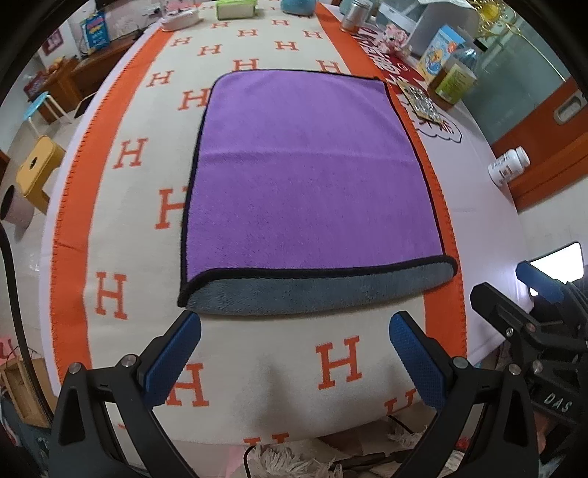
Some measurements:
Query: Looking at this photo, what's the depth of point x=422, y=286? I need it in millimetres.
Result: 206
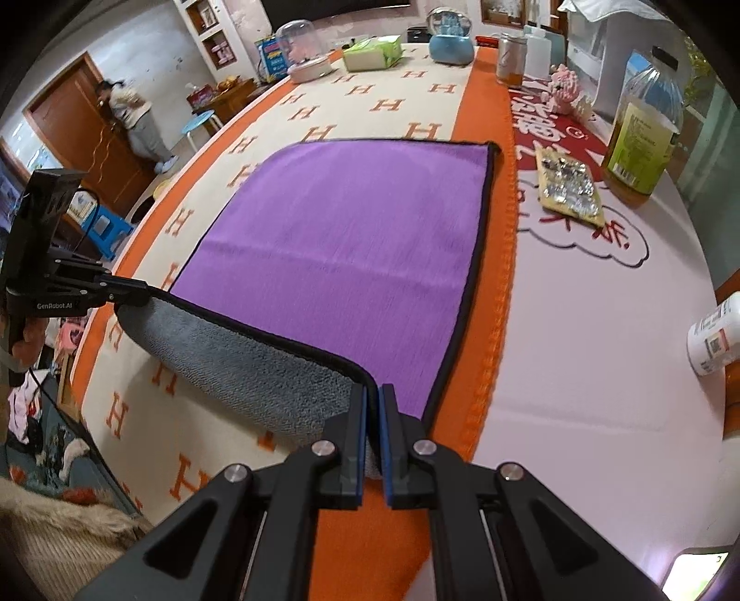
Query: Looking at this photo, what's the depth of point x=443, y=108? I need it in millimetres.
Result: 314
